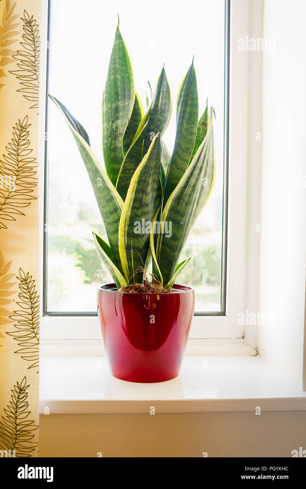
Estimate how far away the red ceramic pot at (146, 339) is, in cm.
65.6
